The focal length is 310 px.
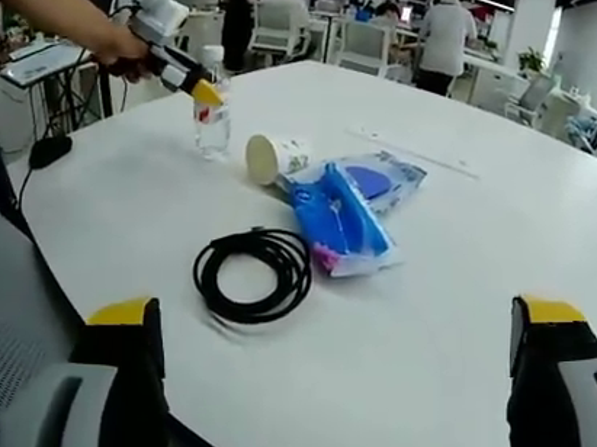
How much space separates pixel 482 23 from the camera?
4.078 m

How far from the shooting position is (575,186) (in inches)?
21.04

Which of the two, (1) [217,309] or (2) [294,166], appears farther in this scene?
(2) [294,166]

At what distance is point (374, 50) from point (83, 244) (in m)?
2.540

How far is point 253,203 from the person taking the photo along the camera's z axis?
0.403 meters

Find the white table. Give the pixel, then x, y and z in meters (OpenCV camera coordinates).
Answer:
[474, 306], at (0.186, 0.099, 0.288)

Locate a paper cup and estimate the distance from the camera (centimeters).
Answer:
(275, 158), 39.8 centimeters

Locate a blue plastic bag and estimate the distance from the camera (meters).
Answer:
(350, 208), 0.339 meters

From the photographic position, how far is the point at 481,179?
1.685 ft

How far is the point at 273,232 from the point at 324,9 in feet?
12.446

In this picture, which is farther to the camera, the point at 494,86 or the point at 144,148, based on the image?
the point at 494,86

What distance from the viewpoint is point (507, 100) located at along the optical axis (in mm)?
2322

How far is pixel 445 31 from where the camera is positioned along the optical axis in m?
1.991

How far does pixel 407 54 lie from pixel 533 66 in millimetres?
1620

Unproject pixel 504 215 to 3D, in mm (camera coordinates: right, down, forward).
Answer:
(335, 0, 424)

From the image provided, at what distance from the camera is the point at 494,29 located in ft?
13.154

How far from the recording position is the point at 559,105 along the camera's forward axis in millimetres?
1970

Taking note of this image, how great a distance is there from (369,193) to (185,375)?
330 millimetres

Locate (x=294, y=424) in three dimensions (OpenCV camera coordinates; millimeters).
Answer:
(-8, 155, 198)

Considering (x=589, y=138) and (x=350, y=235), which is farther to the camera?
(x=589, y=138)

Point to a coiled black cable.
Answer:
(253,272)
